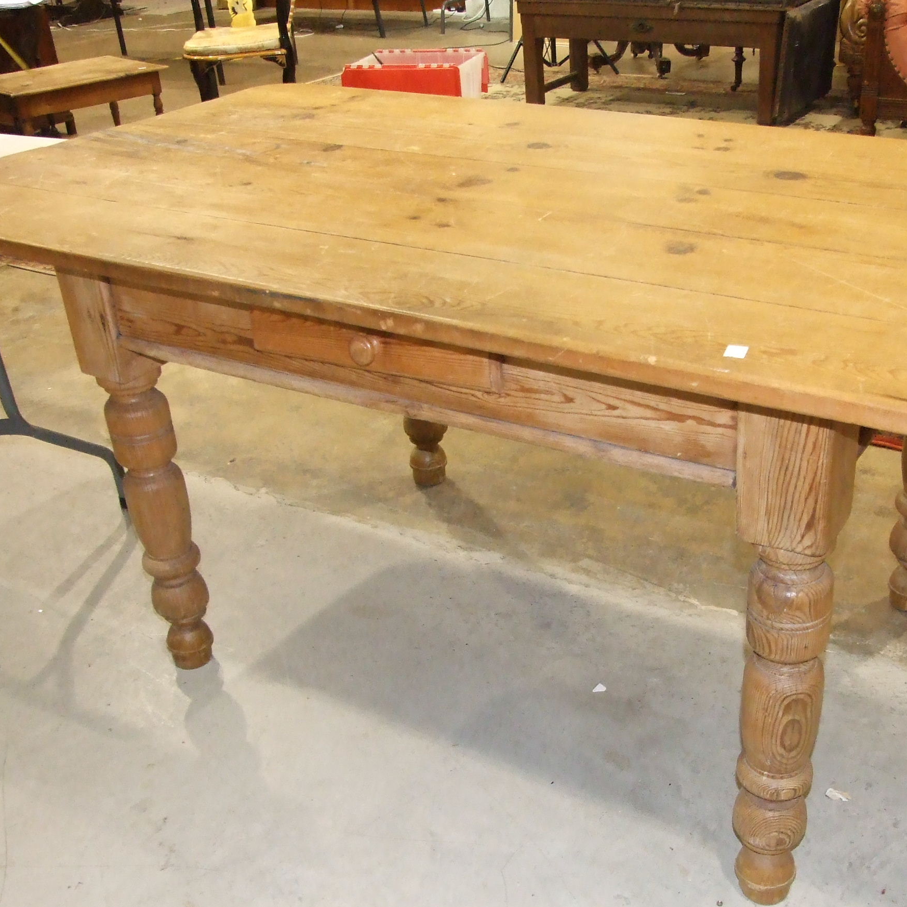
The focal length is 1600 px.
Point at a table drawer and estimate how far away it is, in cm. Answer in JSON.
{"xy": [374, 349], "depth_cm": 212.5}
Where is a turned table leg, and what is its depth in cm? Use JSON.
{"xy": [785, 626], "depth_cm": 206.1}
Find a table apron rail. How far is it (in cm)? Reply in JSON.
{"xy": [439, 382], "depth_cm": 212.5}
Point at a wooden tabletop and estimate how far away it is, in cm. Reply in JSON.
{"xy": [688, 261], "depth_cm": 207.4}
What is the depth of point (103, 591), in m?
3.01
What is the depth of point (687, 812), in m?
2.44
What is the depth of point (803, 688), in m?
2.11
